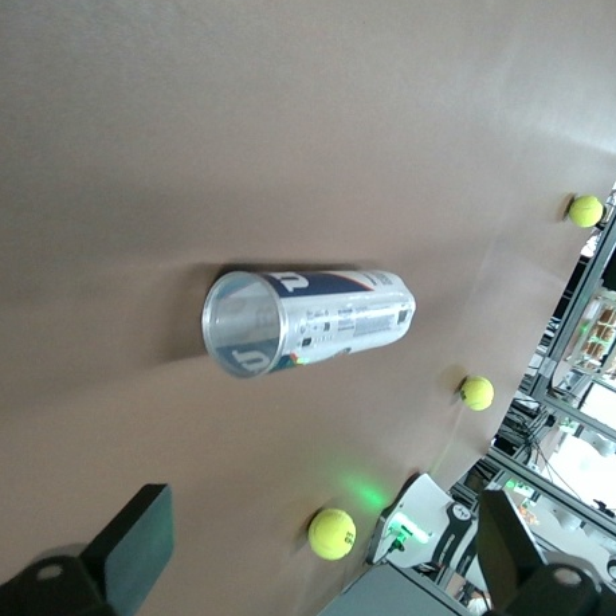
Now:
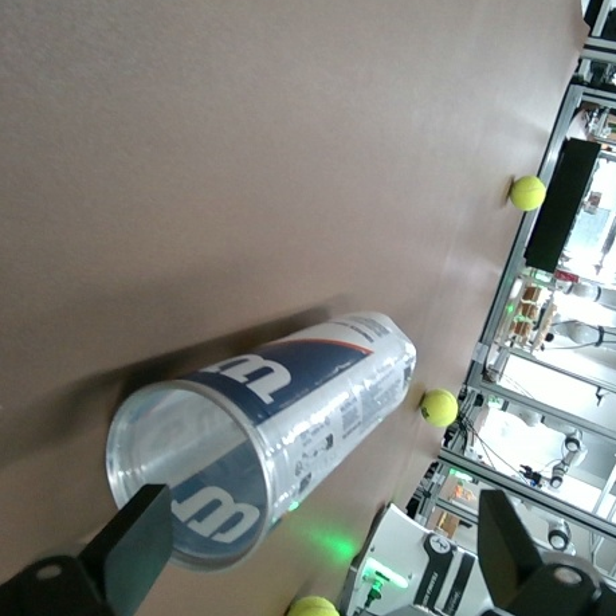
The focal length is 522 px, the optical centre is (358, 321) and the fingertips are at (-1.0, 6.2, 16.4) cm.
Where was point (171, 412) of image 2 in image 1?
[243, 299]
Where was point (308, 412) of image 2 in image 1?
[314, 303]
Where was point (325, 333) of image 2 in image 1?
[344, 273]
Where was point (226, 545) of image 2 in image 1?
[248, 370]
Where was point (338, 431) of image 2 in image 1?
[334, 323]
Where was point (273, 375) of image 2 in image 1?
[297, 281]
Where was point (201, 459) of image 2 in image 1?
[255, 335]
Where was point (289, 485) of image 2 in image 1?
[295, 336]
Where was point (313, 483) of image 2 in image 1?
[313, 348]
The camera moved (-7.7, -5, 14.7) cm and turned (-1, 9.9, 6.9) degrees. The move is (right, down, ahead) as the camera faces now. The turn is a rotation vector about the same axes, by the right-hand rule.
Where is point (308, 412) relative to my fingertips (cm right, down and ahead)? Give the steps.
In image 1: (314, 303)
Lens distortion: small
Corrected for the turn = (314, 303) rotated by (1, -9.9, -6.9) degrees = (219, 304)
Disparity in y = 304 - 412 = -108 px
Pixels from centre = 304 - 321 = -17 px
Depth = (focal length × move down - pixels from centre × move ahead) / disparity = (522 × (-5) - (-17) × 14.7) / (-108) = (-2610 - (-249.9)) / (-108) = -2360.1 / (-108) = 21.9 cm
Right of the camera = (x - centre x) × depth / focal length = (308 - 358) × 21.9 / 522 = -2.1 cm
Down from the camera = (y - centre y) × depth / focal length = (412 - 321) × 21.9 / 522 = 3.8 cm
Offset = (right, down, depth) - fingertips = (-2.1, 3.8, 21.9) - (-1.0, 6.2, 16.4) = (-1.1, -2.4, 5.5) cm
If I closed now, would that point be between the fingertips? no
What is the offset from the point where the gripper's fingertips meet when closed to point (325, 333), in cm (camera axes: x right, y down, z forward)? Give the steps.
In image 1: (344, 273)
Lens distortion: small
Corrected for the turn = (344, 273) rotated by (1, -9.9, -6.9) degrees = (246, 270)
Disparity in x = 246 - 325 = -79 px
Pixels from centre = 246 - 358 = -112 px
Depth = (focal length × move right - pixels from centre × move ahead) / disparity = (522 × (-7.7) - (-112) × 14.7) / (-79) = (-4019.4 - (-1646.4)) / (-79) = -2373 / (-79) = 30.0 cm
Right of the camera = (x - centre x) × depth / focal length = (325 - 358) × 30.0 / 522 = -1.9 cm
Down from the camera = (y - centre y) × depth / focal length = (333 - 321) × 30.0 / 522 = 0.7 cm
Offset = (right, down, depth) - fingertips = (-1.9, 0.7, 30.0) - (-1.0, 6.2, 16.4) = (-0.9, -5.5, 13.6) cm
If I closed now, would that point be between the fingertips? no
